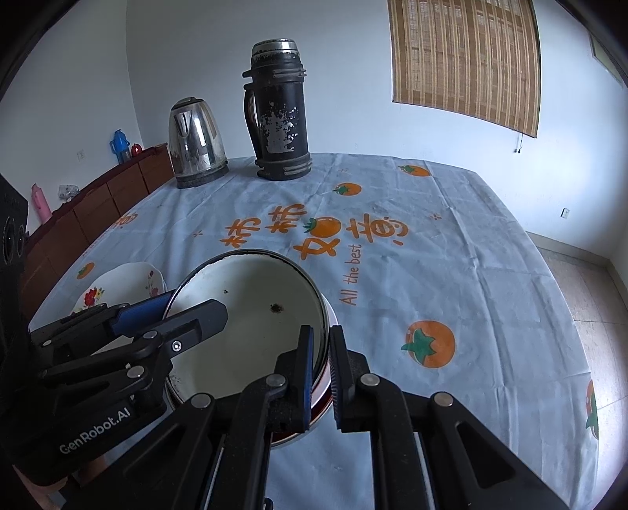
Input: What depth would a depth sensor at the camera report for the surface at (166, 372)? Give it in meters.
Output: Roughly 0.08 meters.
Input: Tell me how far into the scene the surface at (420, 193) sits, measured from the camera. Give it in meters.
Output: Roughly 0.44 meters.
Input: Which one is closer to the lens, the surface at (314, 125) or the surface at (298, 463), in this image?
Output: The surface at (298, 463).
Input: When you look at this picture and think about how far things are from the camera, which would you say is nearer, the surface at (495, 218) or the surface at (174, 297)?
Output: The surface at (174, 297).
Input: Say the depth of the surface at (294, 226). Give it in meters.
Output: Roughly 0.36 meters.
